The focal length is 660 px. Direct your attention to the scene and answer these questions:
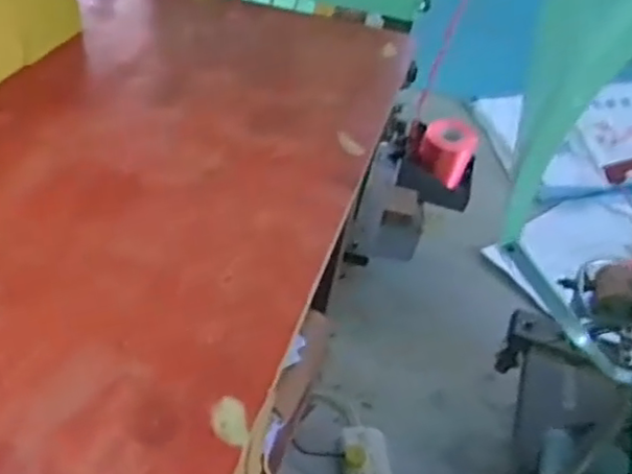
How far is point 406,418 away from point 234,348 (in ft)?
4.118

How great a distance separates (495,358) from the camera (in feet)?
5.217

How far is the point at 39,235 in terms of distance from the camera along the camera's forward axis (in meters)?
0.656

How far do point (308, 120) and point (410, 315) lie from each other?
3.395ft

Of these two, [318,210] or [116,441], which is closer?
[116,441]

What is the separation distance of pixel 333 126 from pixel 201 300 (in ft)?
0.964

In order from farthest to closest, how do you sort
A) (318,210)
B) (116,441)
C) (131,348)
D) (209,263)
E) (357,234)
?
1. (357,234)
2. (318,210)
3. (209,263)
4. (131,348)
5. (116,441)

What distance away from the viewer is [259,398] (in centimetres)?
57.0

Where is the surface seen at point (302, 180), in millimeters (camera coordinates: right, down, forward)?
(-19, -64, 762)

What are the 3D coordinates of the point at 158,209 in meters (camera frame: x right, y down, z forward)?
(-0.175, -0.030, 0.706)

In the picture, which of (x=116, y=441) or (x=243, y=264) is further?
(x=243, y=264)

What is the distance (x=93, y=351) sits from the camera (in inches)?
22.76

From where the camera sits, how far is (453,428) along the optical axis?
67.29 inches

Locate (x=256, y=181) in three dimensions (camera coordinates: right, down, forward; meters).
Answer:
(-0.071, -0.063, 0.749)

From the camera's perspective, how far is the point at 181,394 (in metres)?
0.561

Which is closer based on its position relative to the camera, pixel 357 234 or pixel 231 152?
pixel 231 152

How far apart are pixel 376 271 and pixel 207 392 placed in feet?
3.954

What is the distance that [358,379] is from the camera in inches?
69.97

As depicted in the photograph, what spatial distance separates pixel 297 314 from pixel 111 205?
246mm

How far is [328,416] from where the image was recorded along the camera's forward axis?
1498 mm

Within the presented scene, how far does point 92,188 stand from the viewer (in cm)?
71.8

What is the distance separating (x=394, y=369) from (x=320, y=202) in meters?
1.082

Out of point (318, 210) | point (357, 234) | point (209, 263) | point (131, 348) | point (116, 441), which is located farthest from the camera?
point (357, 234)
